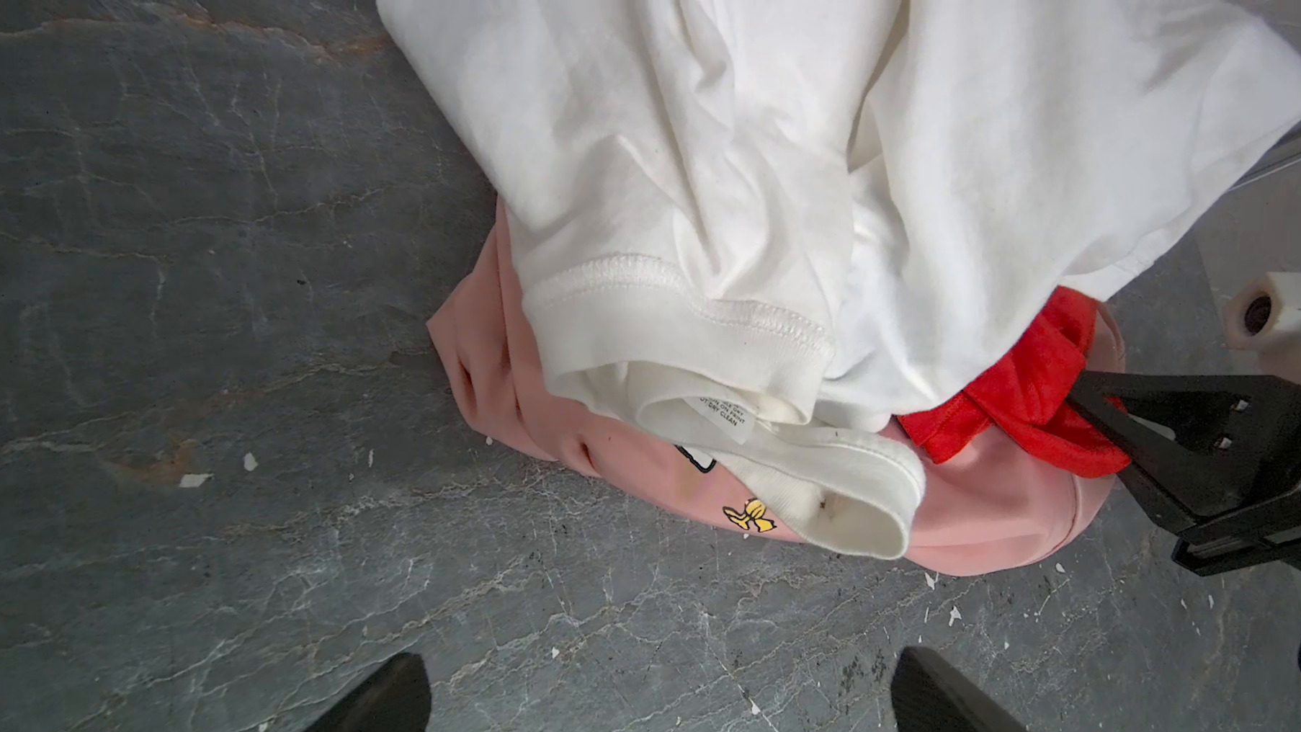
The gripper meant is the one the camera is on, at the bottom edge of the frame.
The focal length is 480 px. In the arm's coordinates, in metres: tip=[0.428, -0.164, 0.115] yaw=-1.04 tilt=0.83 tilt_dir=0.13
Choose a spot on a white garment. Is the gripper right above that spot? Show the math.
White garment: pixel (1060, 127)
Spot straight below the gripper: (550, 632)
Offset right in the image ~ 0.131 m
Offset up in the image ~ 0.153 m
Image right, in the arm's axes = (cos(yaw), sin(yaw)) = (cos(-1.04), sin(-1.04)) = (0.506, -0.862)
Image up, in the arm's axes = (-sin(yaw), cos(yaw)) = (0.862, 0.506)
Move = offset right * image right + offset up * image up = 0.131 * (0.506, -0.862) + 0.153 * (0.862, 0.506) = (0.198, -0.036) m
Target = tip + move = (0.428, -0.164) + (0.198, -0.036) = (0.626, -0.200) m
Length of the move = sqrt(0.198**2 + (-0.036)**2) = 0.201 m
Lined up (within 0.02 m)? 0.201 >= 0.02, so no
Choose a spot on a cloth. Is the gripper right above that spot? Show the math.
Cloth: pixel (1017, 394)
Spot straight below the gripper: (550, 632)
Offset right in the image ~ 0.213 m
Offset up in the image ~ 0.099 m
Image right, in the arm's axes = (cos(yaw), sin(yaw)) = (cos(-1.04), sin(-1.04)) = (0.506, -0.862)
Image up, in the arm's axes = (-sin(yaw), cos(yaw)) = (0.862, 0.506)
Move = offset right * image right + offset up * image up = 0.213 * (0.506, -0.862) + 0.099 * (0.862, 0.506) = (0.193, -0.134) m
Target = tip + move = (0.428, -0.164) + (0.193, -0.134) = (0.621, -0.298) m
Length of the move = sqrt(0.193**2 + (-0.134)**2) = 0.235 m
Lined up (within 0.02 m)? 0.235 >= 0.02, so no
